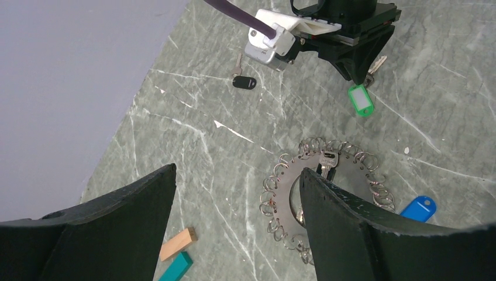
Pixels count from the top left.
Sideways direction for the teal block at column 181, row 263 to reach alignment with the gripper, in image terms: right.
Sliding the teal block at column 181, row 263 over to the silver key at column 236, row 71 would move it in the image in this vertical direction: up.
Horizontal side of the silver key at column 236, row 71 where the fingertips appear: right
